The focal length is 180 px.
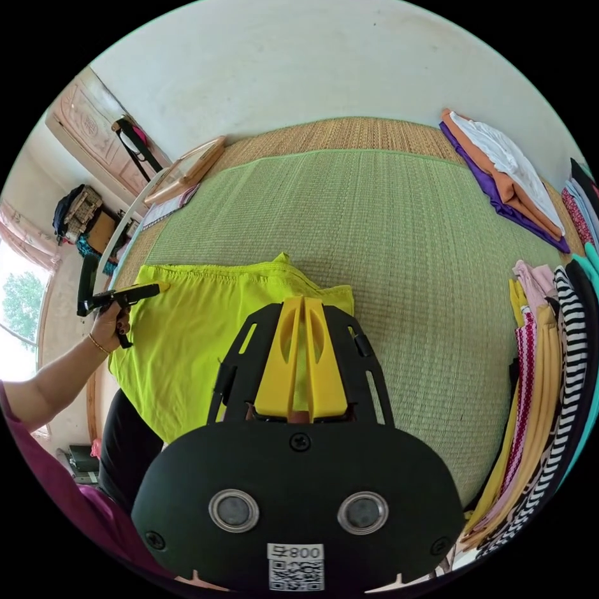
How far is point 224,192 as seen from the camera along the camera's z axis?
0.541 meters

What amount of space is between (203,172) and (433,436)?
3.757 ft

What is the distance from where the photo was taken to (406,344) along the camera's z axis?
23.7cm

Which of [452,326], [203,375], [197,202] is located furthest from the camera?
[197,202]

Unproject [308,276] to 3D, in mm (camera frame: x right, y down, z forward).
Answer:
(17, -43, 329)

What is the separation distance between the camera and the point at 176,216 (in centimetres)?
60.9

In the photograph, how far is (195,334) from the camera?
1.128 ft

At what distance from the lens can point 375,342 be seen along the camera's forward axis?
0.252m

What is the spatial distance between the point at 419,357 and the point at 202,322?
16.23 inches

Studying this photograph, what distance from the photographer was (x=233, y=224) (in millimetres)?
452

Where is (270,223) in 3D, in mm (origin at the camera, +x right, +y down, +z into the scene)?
(-71, -183, 409)

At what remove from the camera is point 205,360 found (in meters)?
0.309

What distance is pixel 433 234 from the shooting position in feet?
0.933

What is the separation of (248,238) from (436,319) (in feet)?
1.415

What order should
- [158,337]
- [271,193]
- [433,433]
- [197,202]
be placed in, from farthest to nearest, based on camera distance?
1. [197,202]
2. [271,193]
3. [158,337]
4. [433,433]

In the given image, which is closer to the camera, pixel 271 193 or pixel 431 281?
pixel 431 281

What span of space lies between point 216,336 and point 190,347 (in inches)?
3.02

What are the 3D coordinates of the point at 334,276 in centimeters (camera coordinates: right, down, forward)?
(6.3, -4.2, 31.3)

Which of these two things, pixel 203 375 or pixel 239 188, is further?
pixel 239 188

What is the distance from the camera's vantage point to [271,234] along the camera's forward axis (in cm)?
39.5

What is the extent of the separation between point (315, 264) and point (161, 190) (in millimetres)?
920

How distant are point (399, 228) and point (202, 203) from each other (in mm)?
662
